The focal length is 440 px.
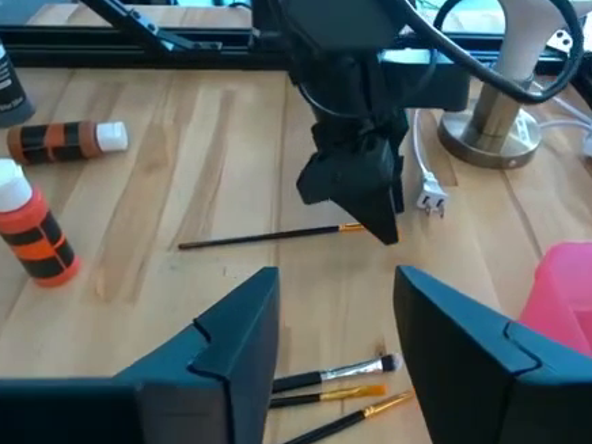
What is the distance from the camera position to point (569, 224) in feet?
1.224

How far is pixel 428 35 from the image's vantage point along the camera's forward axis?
216 millimetres

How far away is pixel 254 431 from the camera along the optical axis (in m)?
0.077

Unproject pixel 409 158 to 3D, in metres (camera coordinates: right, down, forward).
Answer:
(0.111, -0.063, 0.430)

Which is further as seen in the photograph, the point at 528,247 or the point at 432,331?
the point at 528,247

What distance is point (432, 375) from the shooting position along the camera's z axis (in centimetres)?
8.7

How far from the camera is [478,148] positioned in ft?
1.365

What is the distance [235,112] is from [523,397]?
1.502 feet

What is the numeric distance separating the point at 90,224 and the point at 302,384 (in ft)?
0.729

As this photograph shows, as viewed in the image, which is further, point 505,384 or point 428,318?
point 428,318

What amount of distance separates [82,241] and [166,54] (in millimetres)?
274

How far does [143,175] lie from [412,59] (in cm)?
26.1

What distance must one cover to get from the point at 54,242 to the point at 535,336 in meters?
0.314

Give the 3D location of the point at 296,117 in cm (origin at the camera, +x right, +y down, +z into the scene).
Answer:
(0.1, -11.3, 47.5)

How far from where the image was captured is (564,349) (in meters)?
0.066

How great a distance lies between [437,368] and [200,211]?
0.320 m

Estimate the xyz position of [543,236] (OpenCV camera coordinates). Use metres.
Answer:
(0.207, 0.012, 0.364)

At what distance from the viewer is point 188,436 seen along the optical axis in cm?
4.4

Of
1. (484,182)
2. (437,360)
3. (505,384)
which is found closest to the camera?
(505,384)

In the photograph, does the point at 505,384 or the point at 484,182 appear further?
the point at 484,182

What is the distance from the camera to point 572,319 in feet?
0.780

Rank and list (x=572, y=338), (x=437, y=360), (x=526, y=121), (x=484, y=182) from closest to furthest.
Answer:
(x=437, y=360) → (x=572, y=338) → (x=484, y=182) → (x=526, y=121)

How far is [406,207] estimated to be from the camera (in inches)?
15.22
